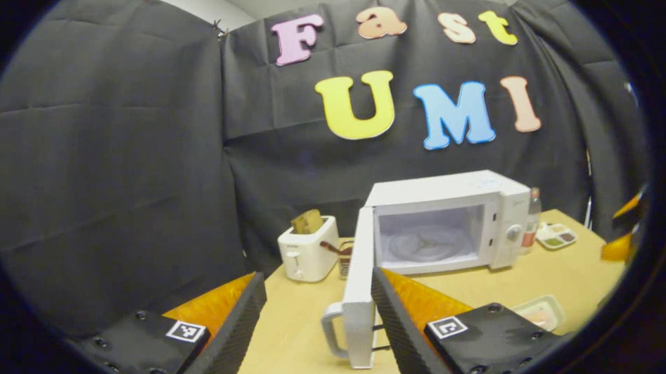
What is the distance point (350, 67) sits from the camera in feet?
2.920

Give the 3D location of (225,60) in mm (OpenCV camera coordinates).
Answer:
(-576, -783, 936)

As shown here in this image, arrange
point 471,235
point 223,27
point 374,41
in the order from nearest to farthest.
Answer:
1. point 471,235
2. point 374,41
3. point 223,27

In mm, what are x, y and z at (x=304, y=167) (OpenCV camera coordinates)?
(-122, -95, 965)

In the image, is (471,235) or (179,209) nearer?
(471,235)

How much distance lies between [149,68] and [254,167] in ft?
2.349

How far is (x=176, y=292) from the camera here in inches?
24.15

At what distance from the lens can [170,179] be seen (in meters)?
0.683

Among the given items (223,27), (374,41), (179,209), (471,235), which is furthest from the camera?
(223,27)

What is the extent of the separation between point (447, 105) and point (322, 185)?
2.266 ft

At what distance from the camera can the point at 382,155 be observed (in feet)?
3.043

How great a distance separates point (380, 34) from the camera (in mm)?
838

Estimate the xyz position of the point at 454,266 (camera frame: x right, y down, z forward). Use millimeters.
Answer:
(347, 260, 534)

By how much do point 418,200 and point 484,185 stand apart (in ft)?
0.682

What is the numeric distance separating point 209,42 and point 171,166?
855mm

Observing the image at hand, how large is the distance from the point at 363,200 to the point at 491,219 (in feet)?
1.815

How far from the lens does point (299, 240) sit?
2.039 ft

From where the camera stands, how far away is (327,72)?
909 millimetres

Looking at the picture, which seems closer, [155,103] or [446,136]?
[155,103]

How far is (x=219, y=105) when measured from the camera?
3.044 ft

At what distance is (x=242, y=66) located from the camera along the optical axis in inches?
37.26

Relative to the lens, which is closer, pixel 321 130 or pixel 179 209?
pixel 179 209

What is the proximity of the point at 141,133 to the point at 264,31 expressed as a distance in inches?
35.34
